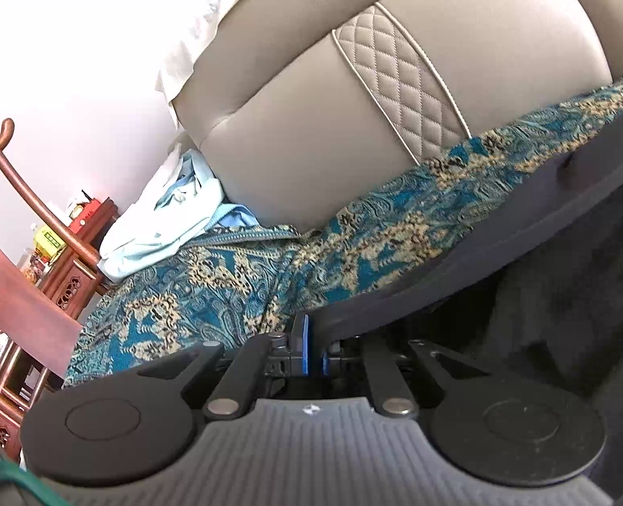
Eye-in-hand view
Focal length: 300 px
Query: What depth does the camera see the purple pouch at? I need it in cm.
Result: I don't see the purple pouch anywhere in the frame.
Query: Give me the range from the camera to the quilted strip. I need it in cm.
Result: 31.4 cm
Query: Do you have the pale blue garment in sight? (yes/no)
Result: yes
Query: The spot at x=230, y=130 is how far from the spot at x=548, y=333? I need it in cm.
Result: 49.5 cm
